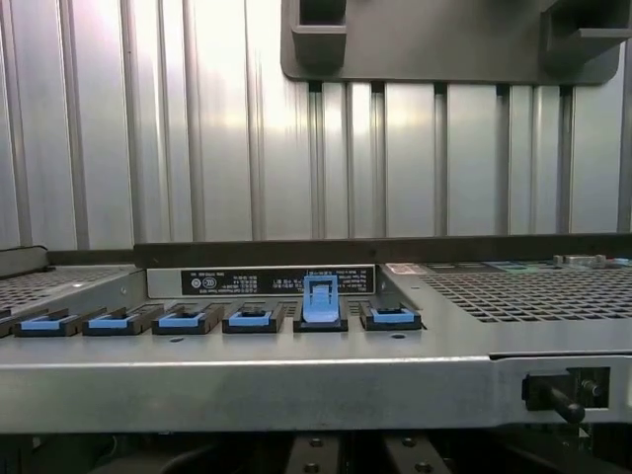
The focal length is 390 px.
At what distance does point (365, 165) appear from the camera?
9.89 inches

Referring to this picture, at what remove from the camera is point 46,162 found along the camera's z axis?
0.256m

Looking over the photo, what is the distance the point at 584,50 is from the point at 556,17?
26 millimetres

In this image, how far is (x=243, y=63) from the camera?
0.815ft

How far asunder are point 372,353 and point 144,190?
0.216 m

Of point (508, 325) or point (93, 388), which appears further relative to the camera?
point (508, 325)

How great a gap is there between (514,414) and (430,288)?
77 millimetres

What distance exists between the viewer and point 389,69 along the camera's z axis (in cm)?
24.2

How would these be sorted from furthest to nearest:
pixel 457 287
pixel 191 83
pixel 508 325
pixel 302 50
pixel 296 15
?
pixel 191 83 > pixel 302 50 > pixel 296 15 > pixel 457 287 > pixel 508 325

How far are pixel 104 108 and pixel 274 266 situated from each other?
0.502 feet

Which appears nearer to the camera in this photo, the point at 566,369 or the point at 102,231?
the point at 566,369

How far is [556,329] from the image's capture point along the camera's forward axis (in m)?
0.105

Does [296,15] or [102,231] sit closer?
[296,15]

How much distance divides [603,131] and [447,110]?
0.101 metres

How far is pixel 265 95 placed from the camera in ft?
0.819

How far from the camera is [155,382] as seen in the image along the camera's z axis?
0.292 feet

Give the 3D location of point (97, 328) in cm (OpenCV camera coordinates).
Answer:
(-6.3, 2.5, 11.1)

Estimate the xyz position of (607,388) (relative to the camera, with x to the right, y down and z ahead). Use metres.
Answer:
(0.067, 0.033, 0.087)

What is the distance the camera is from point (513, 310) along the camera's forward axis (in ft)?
0.411

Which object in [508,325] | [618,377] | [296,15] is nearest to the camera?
[618,377]

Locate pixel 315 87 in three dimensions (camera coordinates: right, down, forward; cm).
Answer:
(0.0, -9.9, 24.9)

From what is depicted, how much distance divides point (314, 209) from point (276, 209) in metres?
0.025

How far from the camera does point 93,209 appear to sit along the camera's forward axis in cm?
25.7
